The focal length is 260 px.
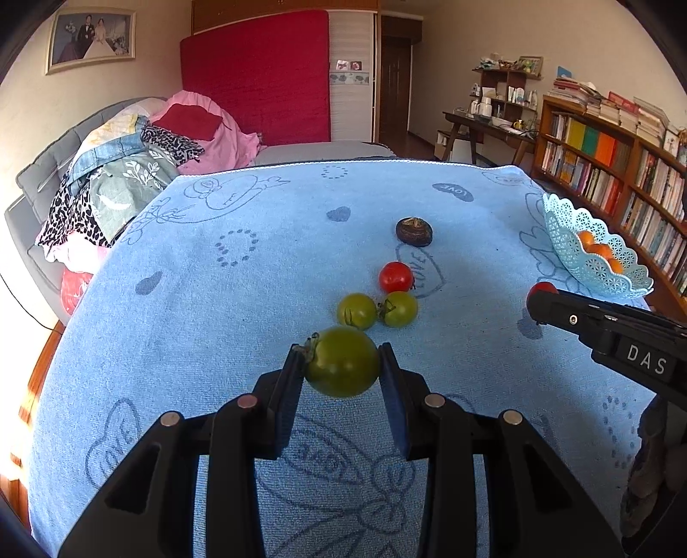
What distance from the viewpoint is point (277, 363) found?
177mm

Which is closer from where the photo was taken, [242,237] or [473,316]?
[473,316]

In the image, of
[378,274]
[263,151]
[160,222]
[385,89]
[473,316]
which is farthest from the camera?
[385,89]

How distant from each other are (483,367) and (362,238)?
18.2cm

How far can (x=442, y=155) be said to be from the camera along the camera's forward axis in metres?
2.65

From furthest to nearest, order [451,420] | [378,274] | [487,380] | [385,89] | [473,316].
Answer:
[385,89]
[378,274]
[473,316]
[487,380]
[451,420]

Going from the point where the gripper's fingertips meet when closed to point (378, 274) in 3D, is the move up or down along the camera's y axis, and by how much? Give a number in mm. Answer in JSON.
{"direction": "up", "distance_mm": 43}

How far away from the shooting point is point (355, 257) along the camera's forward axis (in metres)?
0.26

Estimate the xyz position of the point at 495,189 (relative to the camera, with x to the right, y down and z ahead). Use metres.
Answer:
(0.290, -0.176, 0.412)

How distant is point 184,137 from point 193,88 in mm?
2098

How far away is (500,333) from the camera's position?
0.20 m

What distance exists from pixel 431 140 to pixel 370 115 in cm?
136.5

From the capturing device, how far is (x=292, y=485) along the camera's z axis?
0.384ft

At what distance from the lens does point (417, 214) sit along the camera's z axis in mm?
331

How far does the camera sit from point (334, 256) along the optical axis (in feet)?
0.87

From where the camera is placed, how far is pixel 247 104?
2.35m

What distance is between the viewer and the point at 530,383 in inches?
6.28

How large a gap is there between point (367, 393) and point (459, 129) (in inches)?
122.04

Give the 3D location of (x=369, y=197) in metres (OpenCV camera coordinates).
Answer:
(0.041, -0.122, 0.361)

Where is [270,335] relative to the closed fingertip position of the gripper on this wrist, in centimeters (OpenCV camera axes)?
(-5.3, 0.4, 6.3)

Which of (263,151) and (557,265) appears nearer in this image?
(557,265)

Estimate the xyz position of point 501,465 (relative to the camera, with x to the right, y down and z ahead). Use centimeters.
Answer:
(4.2, 4.8, 4.7)

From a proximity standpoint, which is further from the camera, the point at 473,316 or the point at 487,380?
the point at 473,316

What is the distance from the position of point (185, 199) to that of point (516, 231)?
1.686 ft

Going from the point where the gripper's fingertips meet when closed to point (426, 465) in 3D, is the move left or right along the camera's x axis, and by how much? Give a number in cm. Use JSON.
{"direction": "right", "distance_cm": 5.2}

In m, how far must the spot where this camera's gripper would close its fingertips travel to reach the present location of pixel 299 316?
0.08

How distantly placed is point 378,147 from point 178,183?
1.89 metres
